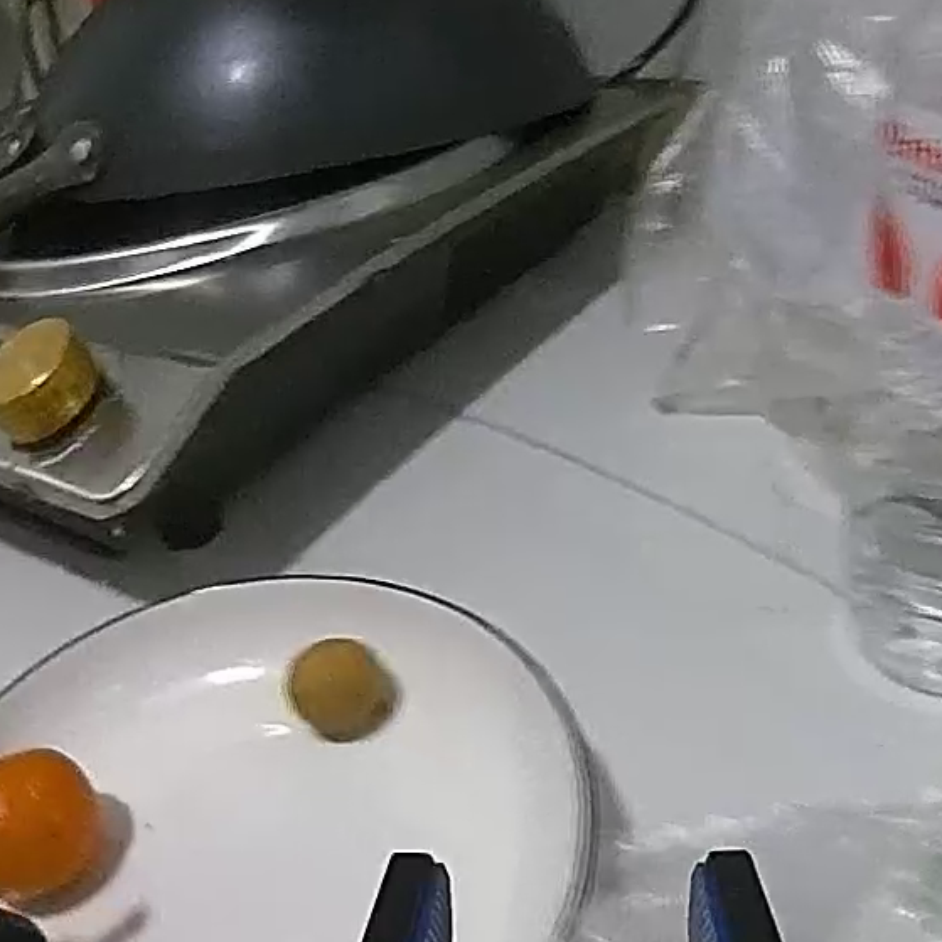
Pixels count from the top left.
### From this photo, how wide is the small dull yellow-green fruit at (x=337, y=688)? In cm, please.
2.9

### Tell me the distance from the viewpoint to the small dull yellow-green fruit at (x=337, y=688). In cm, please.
26.1

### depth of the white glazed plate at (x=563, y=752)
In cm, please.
23.1

